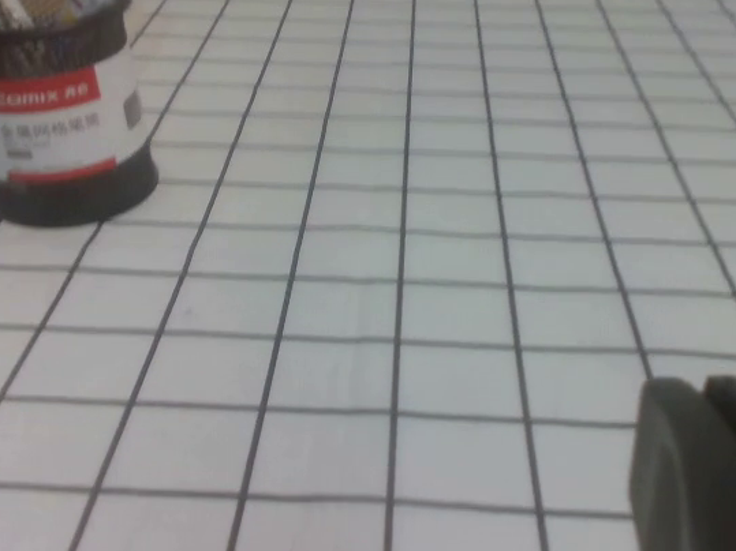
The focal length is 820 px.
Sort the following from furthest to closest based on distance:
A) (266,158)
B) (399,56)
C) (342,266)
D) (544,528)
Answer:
(399,56), (266,158), (342,266), (544,528)

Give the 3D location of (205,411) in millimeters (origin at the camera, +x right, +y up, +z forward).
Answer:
(-58, -49, 298)

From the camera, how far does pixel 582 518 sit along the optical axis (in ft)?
0.855

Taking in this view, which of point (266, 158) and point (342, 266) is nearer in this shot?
point (342, 266)

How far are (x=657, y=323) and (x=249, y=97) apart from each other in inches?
11.27

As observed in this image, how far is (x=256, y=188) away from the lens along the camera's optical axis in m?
0.420

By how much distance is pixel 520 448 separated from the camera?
0.930ft

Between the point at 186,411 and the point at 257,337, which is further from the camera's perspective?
the point at 257,337

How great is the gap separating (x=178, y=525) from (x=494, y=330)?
14.3cm

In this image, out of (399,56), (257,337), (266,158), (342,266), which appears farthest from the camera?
(399,56)

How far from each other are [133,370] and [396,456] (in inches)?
4.23

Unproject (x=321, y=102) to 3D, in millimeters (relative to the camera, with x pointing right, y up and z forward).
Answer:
(-28, 104, 499)

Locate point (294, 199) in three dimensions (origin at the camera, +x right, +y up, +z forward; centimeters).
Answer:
(-3.7, 3.8, 41.1)

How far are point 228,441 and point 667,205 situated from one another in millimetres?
247

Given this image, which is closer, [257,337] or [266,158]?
[257,337]

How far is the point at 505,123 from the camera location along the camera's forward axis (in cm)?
47.8

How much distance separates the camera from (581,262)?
0.369 m

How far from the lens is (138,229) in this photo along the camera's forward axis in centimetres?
39.0

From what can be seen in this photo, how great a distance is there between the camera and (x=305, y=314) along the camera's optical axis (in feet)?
1.116

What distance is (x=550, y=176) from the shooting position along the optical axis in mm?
430

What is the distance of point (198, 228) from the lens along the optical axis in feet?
1.284

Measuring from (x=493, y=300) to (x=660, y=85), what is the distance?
0.830 ft

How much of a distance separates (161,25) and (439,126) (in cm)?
24.6
